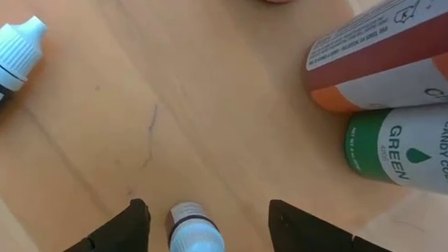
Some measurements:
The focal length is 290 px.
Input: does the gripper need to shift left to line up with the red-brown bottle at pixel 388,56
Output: Nope.
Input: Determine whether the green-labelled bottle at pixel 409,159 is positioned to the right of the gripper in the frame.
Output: Yep.
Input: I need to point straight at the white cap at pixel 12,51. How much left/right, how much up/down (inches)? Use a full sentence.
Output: The lateral and vertical move bringing the gripper in line with the white cap at pixel 12,51 is 2.7 inches left and 2.2 inches up.
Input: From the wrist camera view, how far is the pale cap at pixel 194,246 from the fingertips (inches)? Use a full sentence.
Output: The separation between the fingertips and the pale cap at pixel 194,246 measures 0.9 inches.
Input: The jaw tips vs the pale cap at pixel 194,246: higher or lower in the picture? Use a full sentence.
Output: The jaw tips are higher in the picture.
